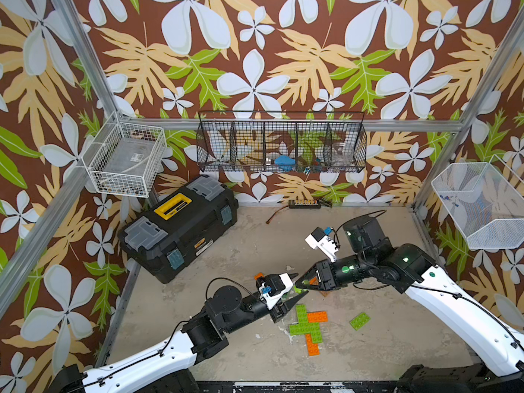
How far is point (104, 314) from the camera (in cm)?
89.5
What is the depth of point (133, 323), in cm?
90.0
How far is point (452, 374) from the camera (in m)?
0.55
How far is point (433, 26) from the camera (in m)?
0.74
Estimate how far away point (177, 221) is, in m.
0.94
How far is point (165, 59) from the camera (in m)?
0.81
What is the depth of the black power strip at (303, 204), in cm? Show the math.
Real span ≈ 14.2 cm
Endpoints: (287, 204), (319, 204)
Span in pixels = 319 − 287 = 32 px
Focal length ≈ 270 px
Depth = focal length × real span ÷ span in pixels = 270 × 14.2 ÷ 32 = 119.8 cm
